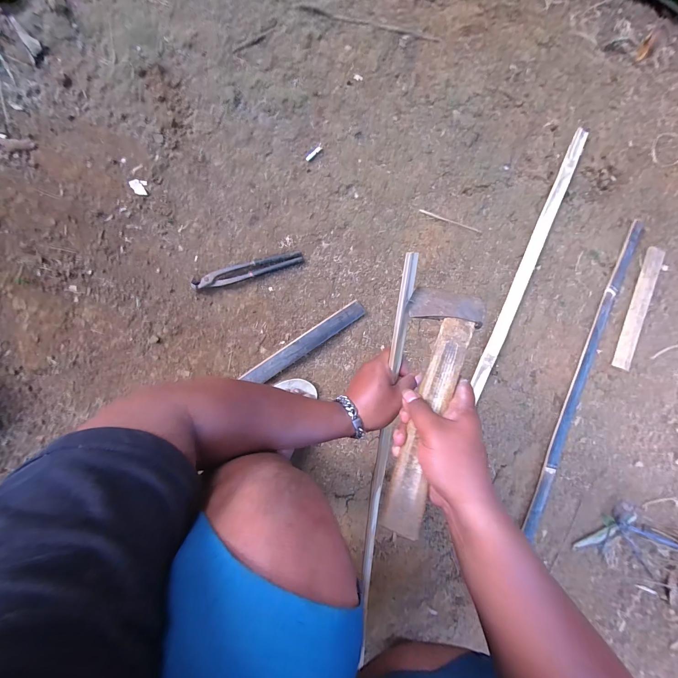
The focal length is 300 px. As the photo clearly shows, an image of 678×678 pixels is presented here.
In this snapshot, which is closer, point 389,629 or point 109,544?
point 109,544

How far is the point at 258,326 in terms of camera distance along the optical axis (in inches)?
23.49

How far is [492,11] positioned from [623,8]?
1.359 ft

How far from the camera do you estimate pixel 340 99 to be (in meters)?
0.649

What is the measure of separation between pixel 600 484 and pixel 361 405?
2.552ft

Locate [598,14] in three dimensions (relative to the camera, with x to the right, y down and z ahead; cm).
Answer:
(66.8, -83.5, 76.0)

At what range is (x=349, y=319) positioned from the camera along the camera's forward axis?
24.35 inches

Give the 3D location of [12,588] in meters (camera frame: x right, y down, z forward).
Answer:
(-0.125, 0.095, 0.113)

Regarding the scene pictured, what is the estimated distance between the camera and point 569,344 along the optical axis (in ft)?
2.388

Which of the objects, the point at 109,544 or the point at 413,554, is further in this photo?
the point at 413,554

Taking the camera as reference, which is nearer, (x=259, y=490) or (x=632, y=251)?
(x=259, y=490)

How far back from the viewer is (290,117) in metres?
0.620

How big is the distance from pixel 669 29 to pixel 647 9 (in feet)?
0.283

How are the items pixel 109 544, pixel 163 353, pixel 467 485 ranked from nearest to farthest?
pixel 109 544, pixel 467 485, pixel 163 353

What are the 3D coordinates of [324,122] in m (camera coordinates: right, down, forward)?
(-0.032, -0.466, 0.637)

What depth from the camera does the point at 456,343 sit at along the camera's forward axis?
1.130ft

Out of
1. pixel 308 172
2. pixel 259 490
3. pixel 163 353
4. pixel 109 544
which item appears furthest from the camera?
pixel 308 172

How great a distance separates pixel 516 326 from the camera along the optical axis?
2.295ft

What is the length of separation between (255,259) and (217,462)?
17.18 inches

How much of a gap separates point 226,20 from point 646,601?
167.9 cm

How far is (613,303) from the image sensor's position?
74.8 centimetres

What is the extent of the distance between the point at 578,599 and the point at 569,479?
11.74 inches

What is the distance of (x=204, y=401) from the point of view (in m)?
0.250
